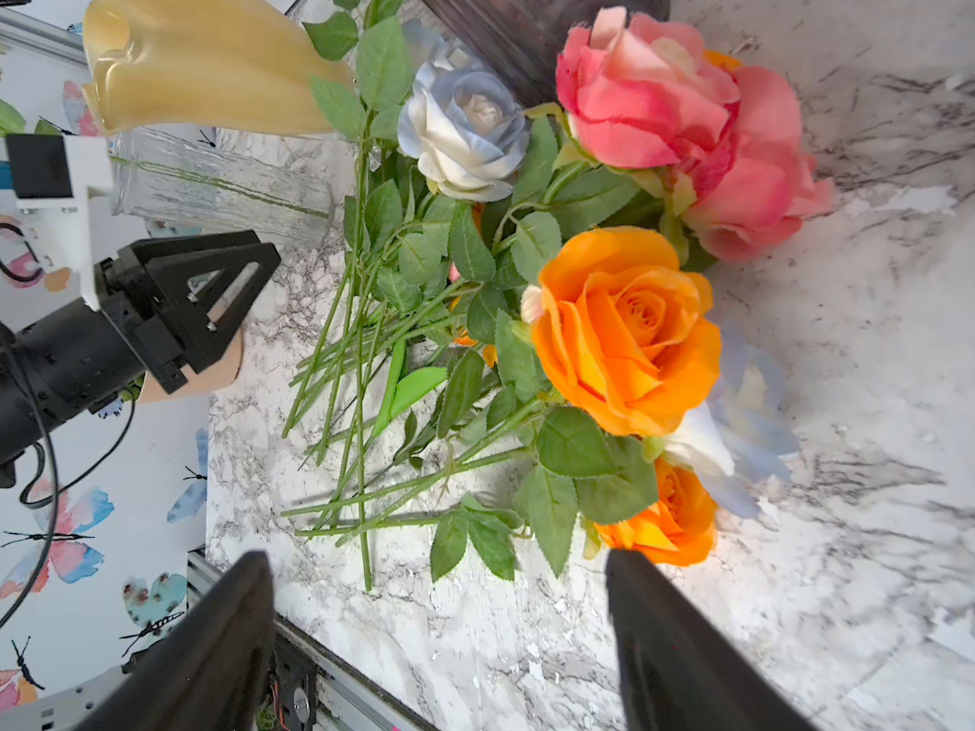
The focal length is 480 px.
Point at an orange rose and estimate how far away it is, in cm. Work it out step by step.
Location: (625, 339)
Opposite edges: (562, 394), (684, 272)
Apparent size = √((684 - 562)² + (394 - 272)²) = 173 px
Real size ≈ 6.6 cm
Depth = focal length × real size / apparent size = 480 × 6.6 / 173 = 18.3 cm
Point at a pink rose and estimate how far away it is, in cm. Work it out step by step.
Location: (645, 98)
Opposite edges: (556, 70), (729, 116)
Apparent size = √((729 - 556)² + (116 - 70)²) = 179 px
Real size ≈ 7.0 cm
Depth = focal length × real size / apparent size = 480 × 7.0 / 179 = 18.8 cm
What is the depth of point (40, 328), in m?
0.262
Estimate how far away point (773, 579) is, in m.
0.220
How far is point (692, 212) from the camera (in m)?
0.213
